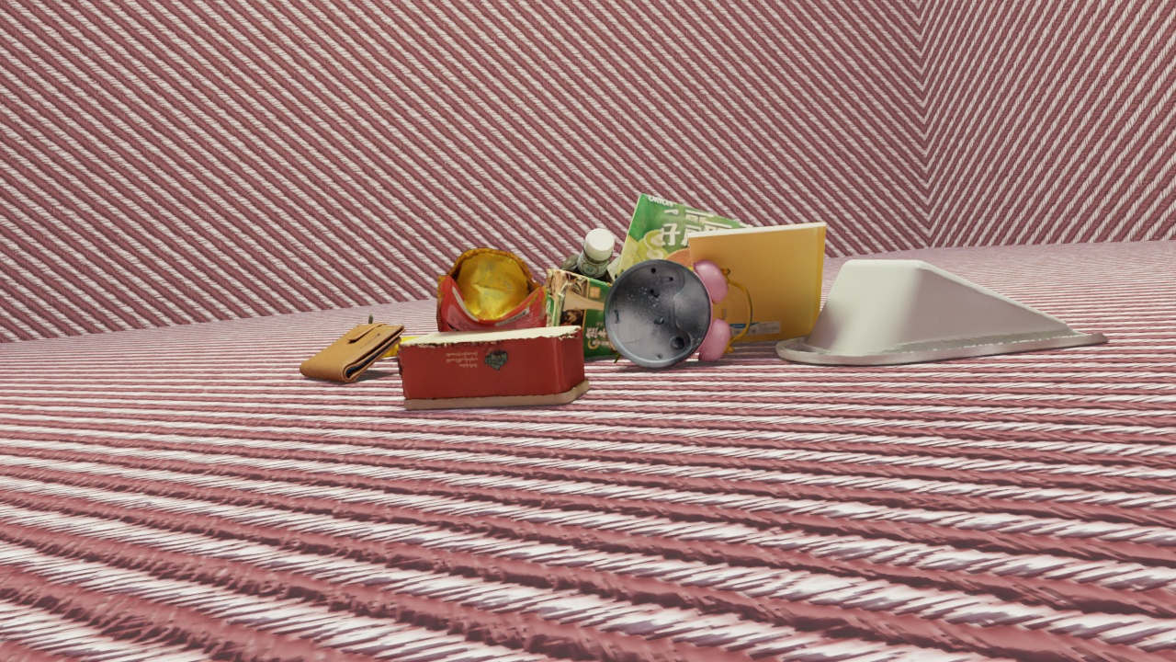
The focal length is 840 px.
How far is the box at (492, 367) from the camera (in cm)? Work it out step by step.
Edge pixels: (399, 373), (583, 363)
True span ~ 17.6 cm
Span in the image = sqrt((583 - 399)**2 + (373 - 363)**2) = 184 px
Depth = focal length * true span / span in the image = 840 * 17.6 / 184 = 80.3 cm
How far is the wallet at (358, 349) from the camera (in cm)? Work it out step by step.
Edge pixels: (317, 379), (395, 324)
True span ~ 12.3 cm
Span in the image = sqrt((395 - 317)**2 + (379 - 324)**2) = 95 px
Depth = focal length * true span / span in the image = 840 * 12.3 / 95 = 108.8 cm
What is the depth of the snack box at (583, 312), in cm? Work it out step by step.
Edge pixels: (585, 276), (586, 357)
True span ~ 10.1 cm
Span in the image = sqrt((586 - 585)**2 + (357 - 276)**2) = 81 px
Depth = focal length * true span / span in the image = 840 * 10.1 / 81 = 104.7 cm
